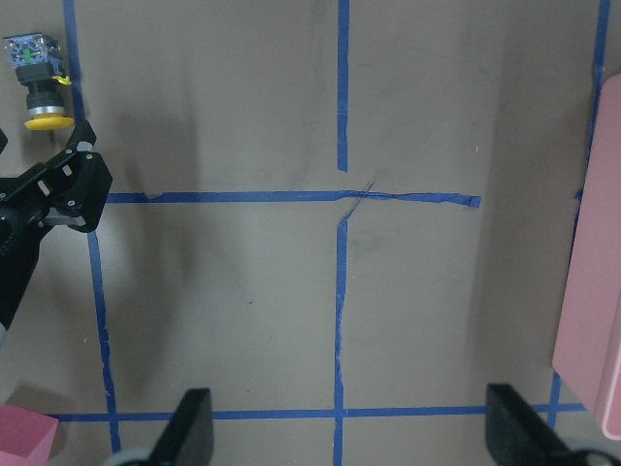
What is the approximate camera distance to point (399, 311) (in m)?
0.464

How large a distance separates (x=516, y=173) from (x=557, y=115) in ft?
0.210

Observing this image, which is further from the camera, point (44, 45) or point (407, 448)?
point (407, 448)

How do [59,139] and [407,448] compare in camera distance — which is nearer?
[59,139]

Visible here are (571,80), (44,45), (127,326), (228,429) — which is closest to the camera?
(44,45)

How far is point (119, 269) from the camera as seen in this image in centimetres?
44.6

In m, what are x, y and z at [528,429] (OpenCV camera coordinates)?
(0.056, 0.051, 0.117)

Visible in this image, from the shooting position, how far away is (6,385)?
1.547 ft

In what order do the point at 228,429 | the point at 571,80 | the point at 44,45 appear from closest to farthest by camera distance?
the point at 44,45, the point at 571,80, the point at 228,429

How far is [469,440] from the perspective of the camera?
1.645 feet

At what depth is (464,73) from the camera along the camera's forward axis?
1.355ft

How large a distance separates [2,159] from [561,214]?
1.775 ft

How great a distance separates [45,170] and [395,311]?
337 mm

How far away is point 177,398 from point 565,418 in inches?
16.80

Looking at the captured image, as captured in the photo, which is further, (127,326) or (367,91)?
(127,326)

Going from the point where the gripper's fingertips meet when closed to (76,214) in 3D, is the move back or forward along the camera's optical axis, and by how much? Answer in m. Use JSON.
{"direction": "forward", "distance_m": 0.165}

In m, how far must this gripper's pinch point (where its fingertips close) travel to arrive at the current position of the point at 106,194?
0.274

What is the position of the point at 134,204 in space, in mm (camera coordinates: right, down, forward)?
(-170, -29, 432)

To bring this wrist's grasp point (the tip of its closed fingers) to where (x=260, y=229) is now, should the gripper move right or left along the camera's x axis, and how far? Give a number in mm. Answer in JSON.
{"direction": "left", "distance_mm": 62}

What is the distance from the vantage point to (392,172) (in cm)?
43.2

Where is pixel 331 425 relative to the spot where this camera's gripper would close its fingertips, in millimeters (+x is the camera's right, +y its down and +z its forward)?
(9, 151, 332)

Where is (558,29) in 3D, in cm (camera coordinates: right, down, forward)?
(22.3, -18.6, 40.6)

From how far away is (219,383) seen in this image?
47.7 cm

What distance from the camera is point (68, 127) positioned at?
41.6 centimetres

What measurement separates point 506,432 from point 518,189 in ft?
1.170

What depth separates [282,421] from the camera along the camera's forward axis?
1.606 ft

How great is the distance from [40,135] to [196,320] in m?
0.229
